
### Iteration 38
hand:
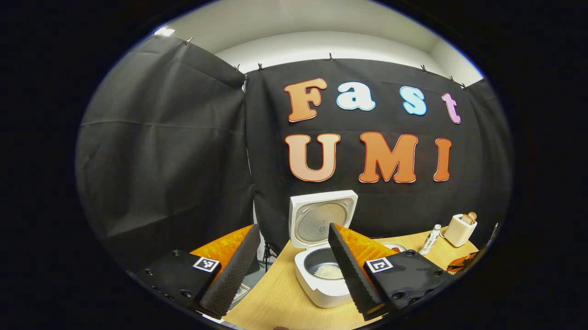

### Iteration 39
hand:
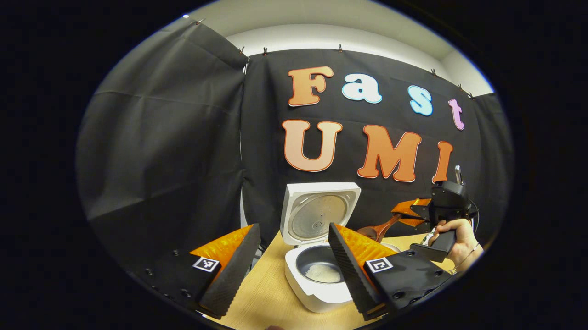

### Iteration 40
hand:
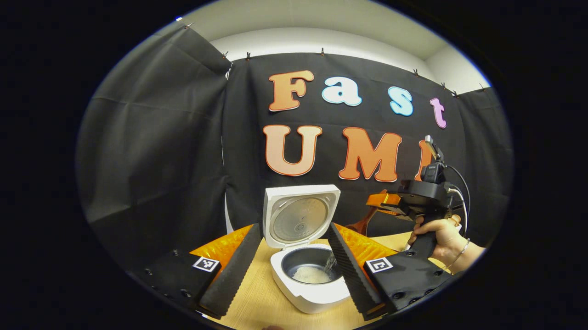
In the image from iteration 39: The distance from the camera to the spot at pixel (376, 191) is 661 millimetres.
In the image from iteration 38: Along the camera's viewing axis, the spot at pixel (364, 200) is 716 millimetres out.
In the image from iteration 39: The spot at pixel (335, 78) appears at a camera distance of 675 millimetres.
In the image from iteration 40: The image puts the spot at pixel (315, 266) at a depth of 442 millimetres.
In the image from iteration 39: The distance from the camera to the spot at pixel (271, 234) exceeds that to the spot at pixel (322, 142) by 191 millimetres.
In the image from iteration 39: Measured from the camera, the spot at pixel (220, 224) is 679 millimetres away.
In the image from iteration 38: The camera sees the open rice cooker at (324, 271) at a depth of 438 millimetres.
